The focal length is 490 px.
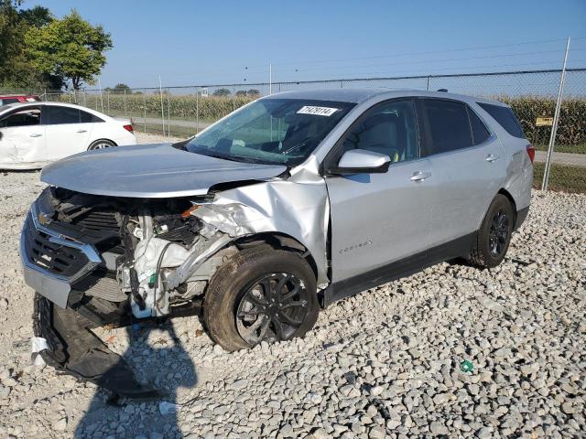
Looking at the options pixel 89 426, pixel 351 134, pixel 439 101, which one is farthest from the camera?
pixel 439 101

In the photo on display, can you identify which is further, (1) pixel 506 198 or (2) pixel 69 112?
(2) pixel 69 112

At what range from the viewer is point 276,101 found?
14.8 ft

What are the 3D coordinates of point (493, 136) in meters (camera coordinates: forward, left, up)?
(4.93, -2.00, 0.83)

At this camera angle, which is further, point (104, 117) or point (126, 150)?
point (104, 117)

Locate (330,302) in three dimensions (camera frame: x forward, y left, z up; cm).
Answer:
(368, -28, -62)

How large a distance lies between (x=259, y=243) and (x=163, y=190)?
2.50 ft

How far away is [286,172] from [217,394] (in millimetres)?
1483

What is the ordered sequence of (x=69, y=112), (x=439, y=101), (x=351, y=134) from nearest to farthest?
(x=351, y=134)
(x=439, y=101)
(x=69, y=112)

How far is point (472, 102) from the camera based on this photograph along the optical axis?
195 inches

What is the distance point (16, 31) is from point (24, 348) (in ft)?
144

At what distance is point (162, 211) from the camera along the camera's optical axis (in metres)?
3.32

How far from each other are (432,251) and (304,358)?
1.64 metres

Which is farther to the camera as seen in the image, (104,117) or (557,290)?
(104,117)

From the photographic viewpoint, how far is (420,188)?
13.1 ft

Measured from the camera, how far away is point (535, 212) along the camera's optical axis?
26.4 ft

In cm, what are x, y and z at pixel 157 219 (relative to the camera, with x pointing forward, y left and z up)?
(325, 89, 0)

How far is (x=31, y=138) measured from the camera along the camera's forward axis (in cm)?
1027

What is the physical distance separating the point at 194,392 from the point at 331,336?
3.87 feet

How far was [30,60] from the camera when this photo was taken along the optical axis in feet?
124

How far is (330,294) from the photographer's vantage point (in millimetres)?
3664

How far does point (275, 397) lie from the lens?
295cm

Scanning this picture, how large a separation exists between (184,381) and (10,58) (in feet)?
143
